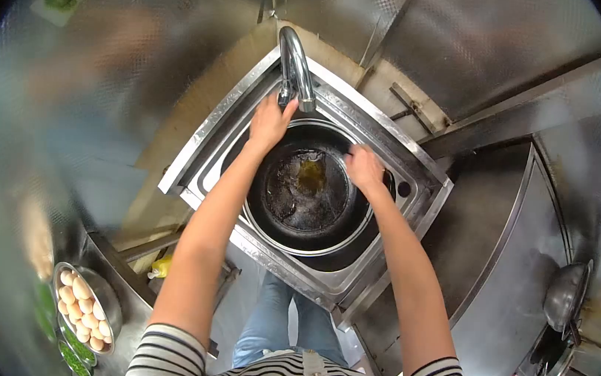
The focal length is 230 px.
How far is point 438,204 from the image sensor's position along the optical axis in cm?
47.3

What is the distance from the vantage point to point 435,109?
0.58 m

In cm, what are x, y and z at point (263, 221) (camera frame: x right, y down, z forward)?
(-10.7, 9.5, 64.6)

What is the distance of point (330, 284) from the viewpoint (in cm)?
53.8

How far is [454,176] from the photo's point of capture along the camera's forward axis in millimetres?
606

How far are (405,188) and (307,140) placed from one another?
31.2 centimetres

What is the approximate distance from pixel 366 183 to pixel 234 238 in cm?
32.7

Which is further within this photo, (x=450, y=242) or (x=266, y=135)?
(x=450, y=242)

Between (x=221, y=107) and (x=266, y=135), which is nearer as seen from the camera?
(x=266, y=135)

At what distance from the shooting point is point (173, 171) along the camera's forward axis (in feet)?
1.46

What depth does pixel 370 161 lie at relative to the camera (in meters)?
0.43

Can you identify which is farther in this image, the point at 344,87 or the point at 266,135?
the point at 344,87

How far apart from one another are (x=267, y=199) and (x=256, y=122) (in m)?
0.29

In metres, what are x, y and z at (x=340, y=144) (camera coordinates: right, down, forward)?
(0.115, -0.128, 0.648)

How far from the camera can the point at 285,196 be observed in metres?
0.66

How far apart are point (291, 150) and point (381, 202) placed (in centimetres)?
36.5

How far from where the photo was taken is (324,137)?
2.147 feet

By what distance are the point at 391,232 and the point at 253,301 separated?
3.533 ft

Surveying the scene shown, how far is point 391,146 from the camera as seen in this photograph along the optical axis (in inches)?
21.63

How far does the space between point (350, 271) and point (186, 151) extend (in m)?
0.49

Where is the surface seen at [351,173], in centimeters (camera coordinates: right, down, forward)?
(10.1, -2.9, 44.2)
